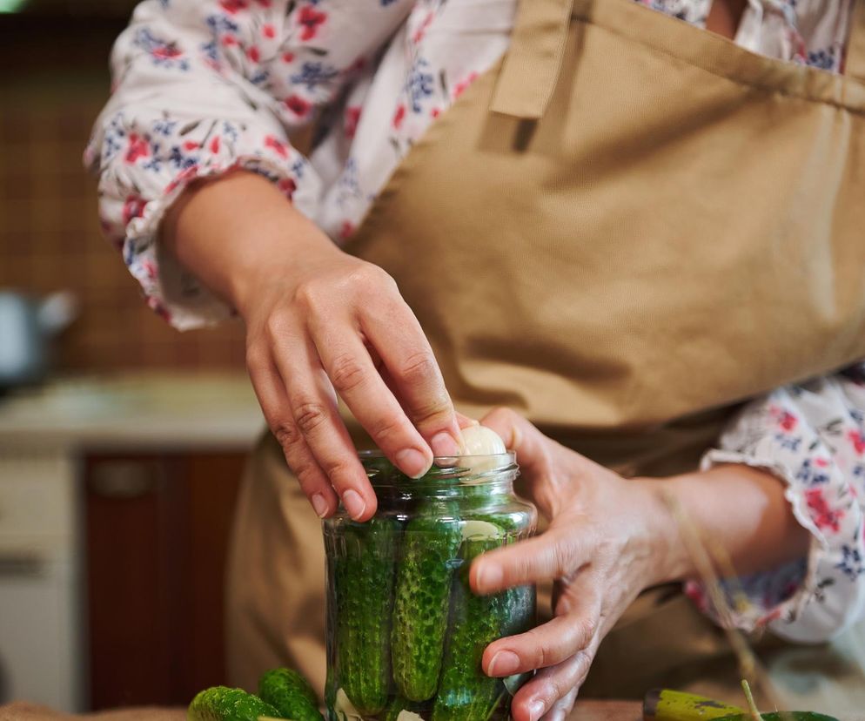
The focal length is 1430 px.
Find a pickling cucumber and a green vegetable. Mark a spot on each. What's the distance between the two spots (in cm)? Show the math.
Pickling cucumber: at (365, 610), depth ≈ 66.9 cm
Green vegetable: at (424, 600), depth ≈ 65.5 cm
Difference in the image plane ≈ 2.8 cm
Depth difference = 66.9 − 65.5 = 1.4 cm
Total distance = √(difference in the image plane² + depth difference²) = √(2.8² + 1.4²) = 3.1 cm
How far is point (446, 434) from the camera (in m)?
0.67
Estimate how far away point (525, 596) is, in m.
0.68
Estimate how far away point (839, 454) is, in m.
0.84
